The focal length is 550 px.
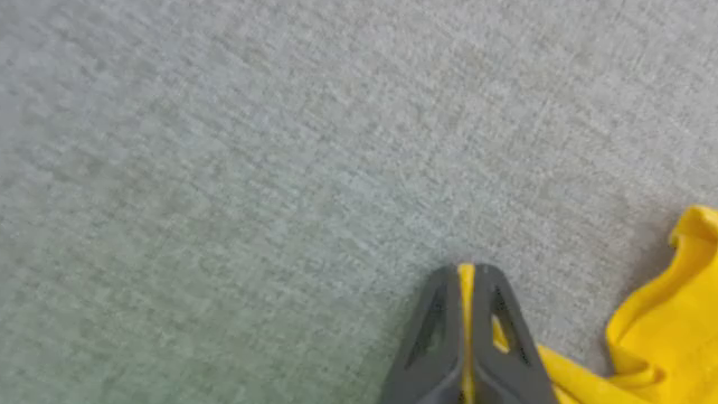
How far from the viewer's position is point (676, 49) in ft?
0.36

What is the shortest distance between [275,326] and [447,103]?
5.0 cm

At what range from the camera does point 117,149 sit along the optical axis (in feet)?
0.30

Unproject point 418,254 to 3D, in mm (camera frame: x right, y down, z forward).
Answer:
(11, 9, 96)

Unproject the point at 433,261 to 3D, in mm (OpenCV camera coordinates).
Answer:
(13, 10, 96)

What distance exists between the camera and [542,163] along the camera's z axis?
101 mm

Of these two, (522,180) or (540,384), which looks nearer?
(540,384)

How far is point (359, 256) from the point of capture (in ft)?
0.31

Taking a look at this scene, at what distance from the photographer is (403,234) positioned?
96 mm

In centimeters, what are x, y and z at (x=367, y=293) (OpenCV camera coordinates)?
(0.2, 1.6, 9.5)

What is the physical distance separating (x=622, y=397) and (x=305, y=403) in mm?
56

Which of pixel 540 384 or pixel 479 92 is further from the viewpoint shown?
pixel 479 92

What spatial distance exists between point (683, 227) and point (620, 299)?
1.9cm

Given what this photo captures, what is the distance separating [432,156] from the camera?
99 millimetres

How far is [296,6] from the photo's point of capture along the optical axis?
9.9 centimetres

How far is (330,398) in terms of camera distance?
92 millimetres

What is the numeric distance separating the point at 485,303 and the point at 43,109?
2.96 inches

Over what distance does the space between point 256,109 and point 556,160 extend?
0.181 ft

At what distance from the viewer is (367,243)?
96 mm

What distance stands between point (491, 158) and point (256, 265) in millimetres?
46
